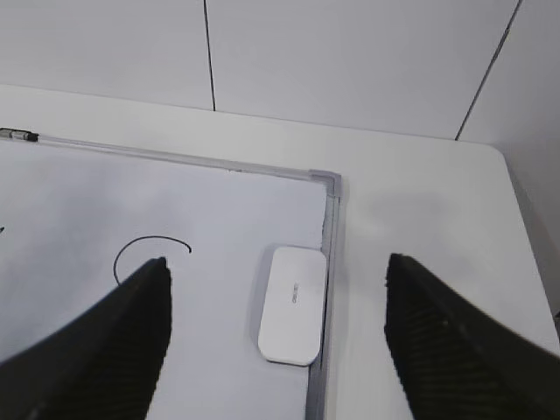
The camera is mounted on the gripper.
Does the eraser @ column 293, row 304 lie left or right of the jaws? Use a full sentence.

Relative to my fingers, the eraser @ column 293, row 304 is on my right.

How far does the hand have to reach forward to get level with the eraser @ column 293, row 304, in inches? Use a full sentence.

Along the tool axis, the eraser @ column 293, row 304 sits beyond the tool tip by 10.2 in.

